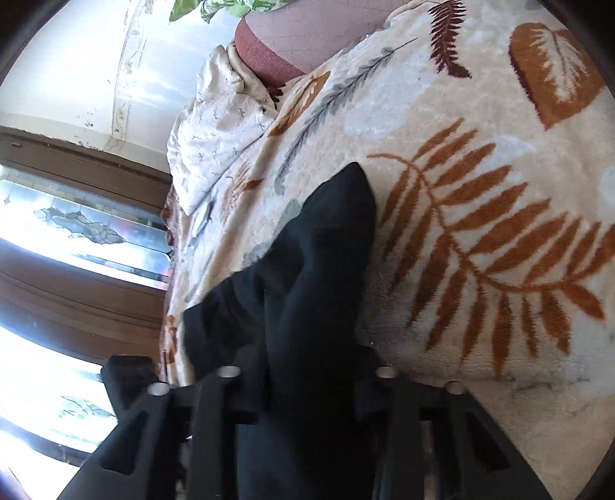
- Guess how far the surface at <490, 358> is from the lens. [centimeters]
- 7.5 cm
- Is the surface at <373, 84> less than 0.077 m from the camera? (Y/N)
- N
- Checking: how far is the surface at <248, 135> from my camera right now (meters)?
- 0.393 m
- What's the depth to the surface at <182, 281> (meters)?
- 0.487 m
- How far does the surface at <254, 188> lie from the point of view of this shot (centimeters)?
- 31.4 cm
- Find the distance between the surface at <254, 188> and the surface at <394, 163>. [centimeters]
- 21.5 cm
